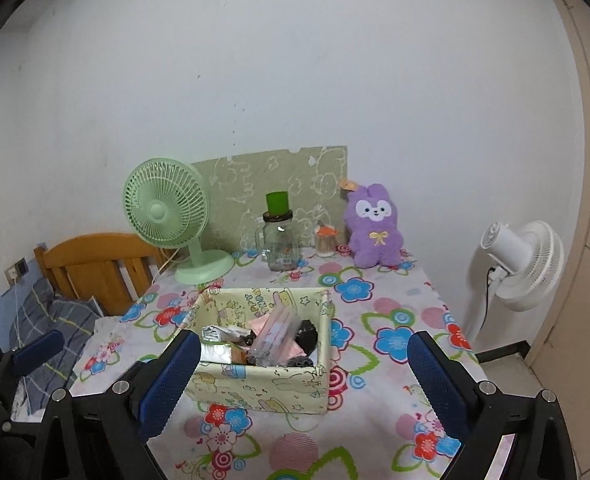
**Question:** Estimate the true distance between the point at [291, 154] and the point at [214, 164]. Tell me briefly.
**Answer:** About 21.8 cm.

**Question:** whats closer to the camera the point at [404, 289] or the point at [214, 164]
Tell me briefly.
**Answer:** The point at [404, 289].

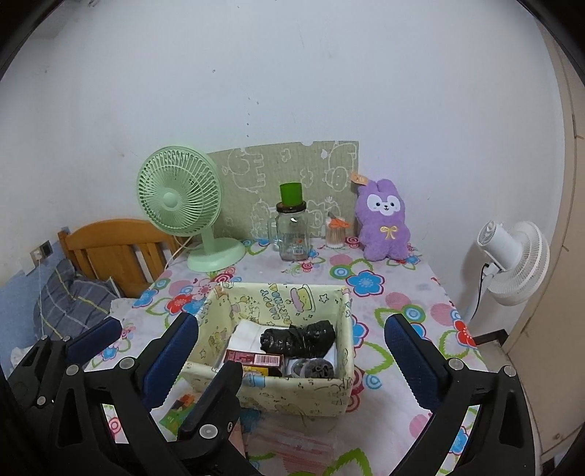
**Question:** Estimate the true distance between the point at [371, 365] and the point at [345, 115]. Tell me briefly.
**Answer:** About 57.2 cm.

**Question:** whats closer to the camera the point at [345, 115] or the point at [268, 163]
Tell me briefly.
**Answer:** The point at [345, 115].

